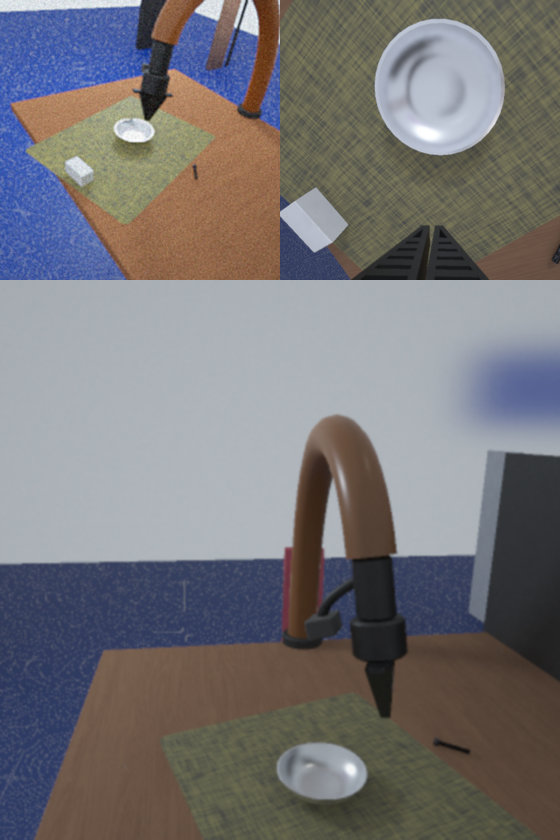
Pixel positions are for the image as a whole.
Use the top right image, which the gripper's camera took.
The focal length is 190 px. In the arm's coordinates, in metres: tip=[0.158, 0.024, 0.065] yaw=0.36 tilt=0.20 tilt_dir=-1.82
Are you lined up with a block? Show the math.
Block: at (314, 220)
Where the gripper would land: (452, 161)
Error right in the image ≈ -0.163 m
Error up in the image ≈ -0.072 m
Image right, in the arm's axes = (cos(yaw), sin(yaw)) = (cos(0.36), sin(0.36)) = (0.936, 0.352)
Image up, in the arm's axes = (-sin(yaw), cos(yaw)) = (-0.352, 0.936)
Move = error right × image right + error up × image up = -0.163 × (0.936, 0.352) + (-0.072) × (-0.352, 0.936) = (-0.127, -0.125) m
Target = tip + move = (0.158, 0.024) + (-0.127, -0.125) = (0.031, -0.101) m
Distance to move = √((-0.127)² + (-0.125)²) = 0.178 m
Lined up (within 0.02 m)? 0.178 ≥ 0.02, so no
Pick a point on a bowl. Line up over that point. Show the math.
Bowl: at (439, 86)
Where the gripper would land: (452, 161)
Error right in the image ≈ -0.012 m
Error up in the image ≈ 0.081 m
Image right, in the arm's axes = (cos(yaw), sin(yaw)) = (cos(0.36), sin(0.36)) = (0.936, 0.352)
Image up, in the arm's axes = (-sin(yaw), cos(yaw)) = (-0.352, 0.936)
Move = error right × image right + error up × image up = -0.012 × (0.936, 0.352) + 0.081 × (-0.352, 0.936) = (-0.040, 0.072) m
Target = tip + move = (0.158, 0.024) + (-0.040, 0.072) = (0.118, 0.096) m
Distance to move = √((-0.040)² + 0.072²) = 0.082 m
Lined up before moving (within 0.02 m)? 0.082 ≥ 0.02, so no
